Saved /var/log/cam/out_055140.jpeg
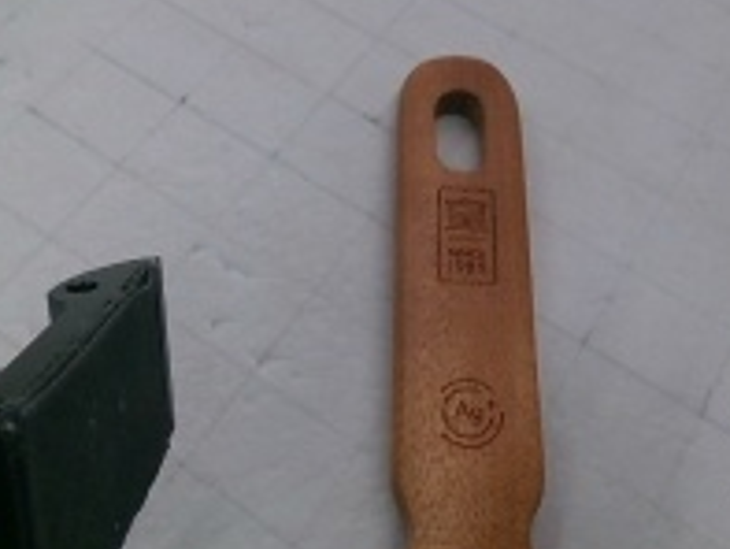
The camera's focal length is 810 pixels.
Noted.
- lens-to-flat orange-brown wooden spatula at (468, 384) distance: 0.137 meters
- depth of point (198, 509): 0.133 meters
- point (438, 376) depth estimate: 0.138 meters
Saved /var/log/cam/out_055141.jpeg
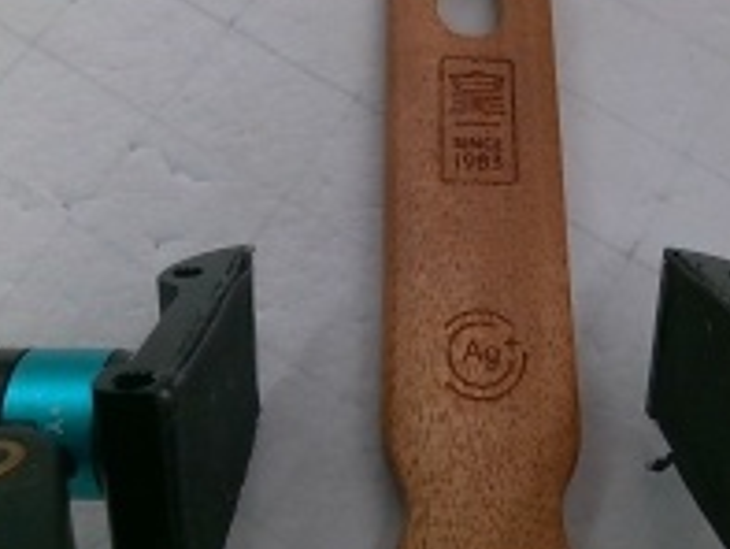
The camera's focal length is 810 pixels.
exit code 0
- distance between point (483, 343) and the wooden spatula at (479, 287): 0.008 meters
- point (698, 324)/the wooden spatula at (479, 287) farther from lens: the wooden spatula at (479, 287)
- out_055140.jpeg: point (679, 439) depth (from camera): 0.143 meters
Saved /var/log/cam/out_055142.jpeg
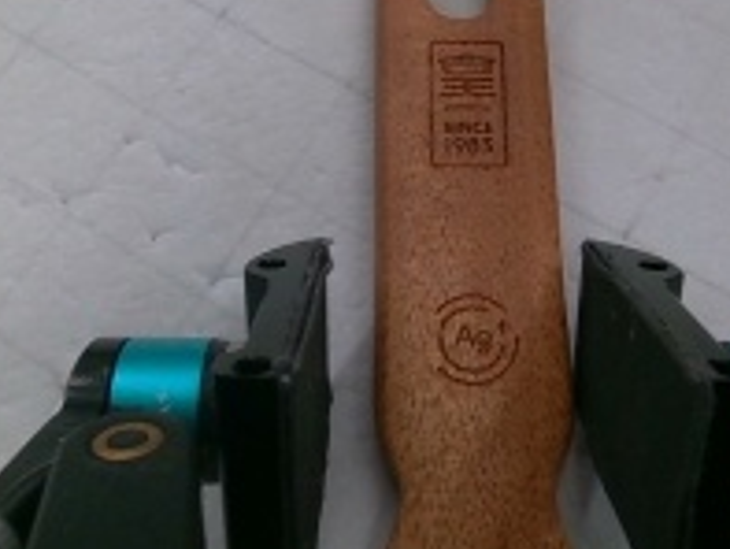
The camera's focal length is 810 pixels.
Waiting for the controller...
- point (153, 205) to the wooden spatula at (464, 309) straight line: 0.049 meters
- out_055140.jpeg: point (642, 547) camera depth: 0.135 meters
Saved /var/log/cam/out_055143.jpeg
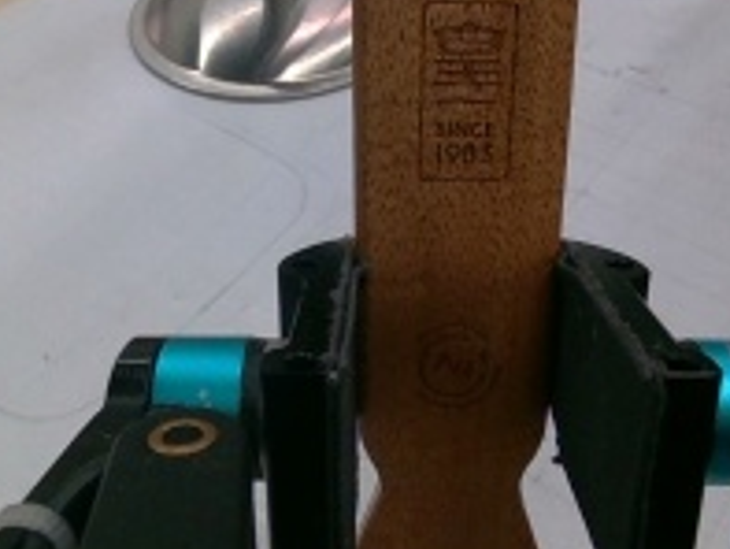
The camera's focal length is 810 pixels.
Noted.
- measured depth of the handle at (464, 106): 0.087 meters
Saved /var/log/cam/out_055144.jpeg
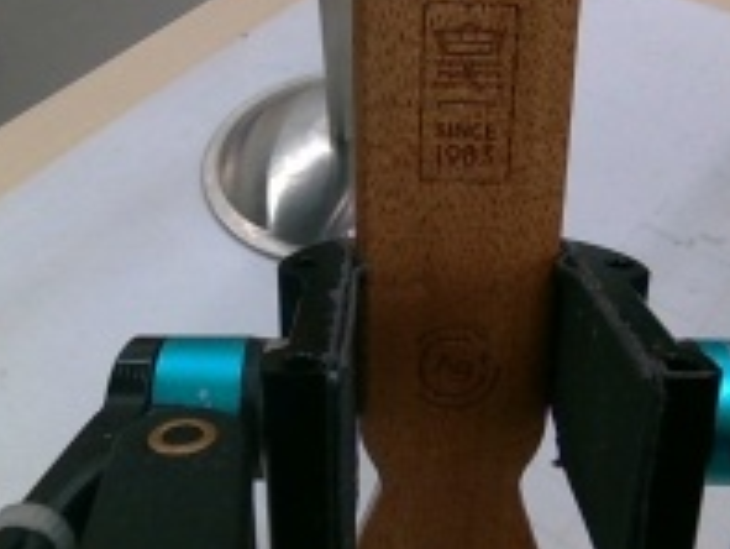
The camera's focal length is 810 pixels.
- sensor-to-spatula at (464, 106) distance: 0.090 meters
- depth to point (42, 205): 0.401 meters
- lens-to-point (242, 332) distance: 0.343 meters
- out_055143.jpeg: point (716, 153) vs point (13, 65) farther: point (13, 65)
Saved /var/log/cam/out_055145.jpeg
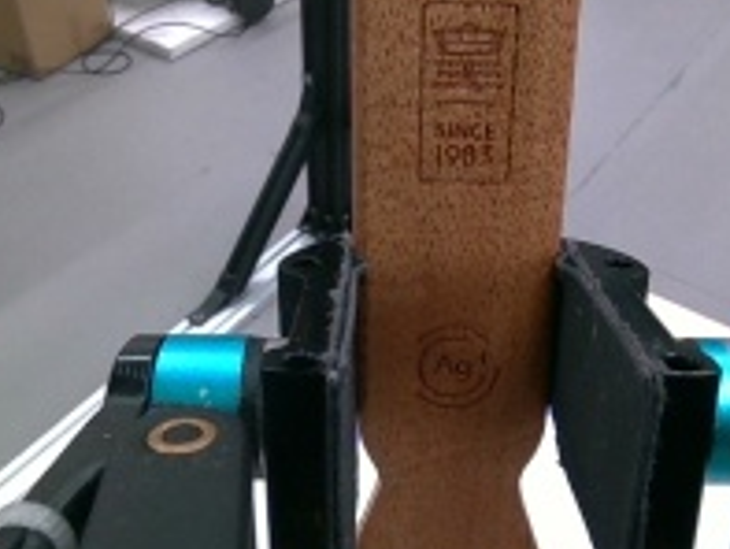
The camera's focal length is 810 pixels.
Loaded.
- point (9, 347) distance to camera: 1.385 meters
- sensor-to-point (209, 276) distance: 1.530 meters
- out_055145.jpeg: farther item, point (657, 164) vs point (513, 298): point (657, 164)
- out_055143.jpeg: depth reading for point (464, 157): 0.088 meters
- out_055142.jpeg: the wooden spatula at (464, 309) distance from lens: 0.105 meters
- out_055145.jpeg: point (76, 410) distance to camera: 1.291 meters
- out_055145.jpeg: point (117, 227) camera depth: 1.626 meters
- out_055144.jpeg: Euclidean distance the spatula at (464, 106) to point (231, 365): 0.038 meters
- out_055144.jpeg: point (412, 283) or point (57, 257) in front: point (412, 283)
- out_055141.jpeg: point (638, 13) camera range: 0.131 meters
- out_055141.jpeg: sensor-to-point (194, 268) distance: 0.087 meters
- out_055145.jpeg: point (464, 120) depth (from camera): 0.089 meters
